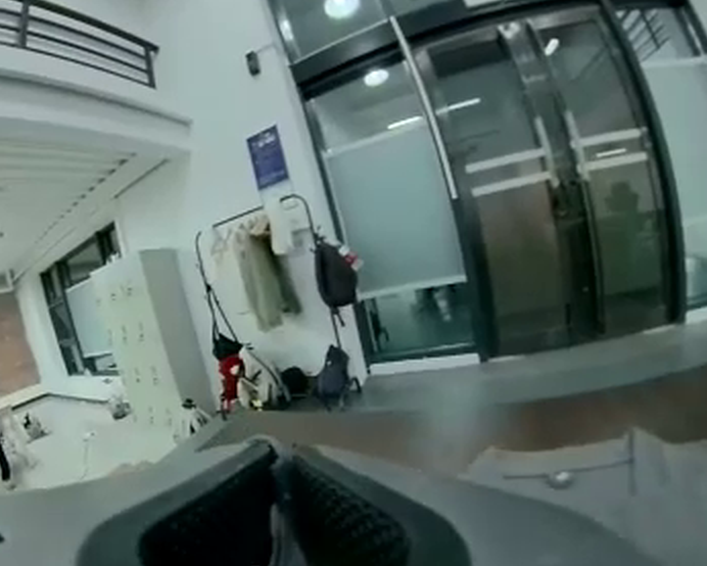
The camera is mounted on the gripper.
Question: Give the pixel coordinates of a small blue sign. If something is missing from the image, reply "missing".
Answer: [268, 158]

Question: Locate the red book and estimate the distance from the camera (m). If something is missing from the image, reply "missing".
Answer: missing

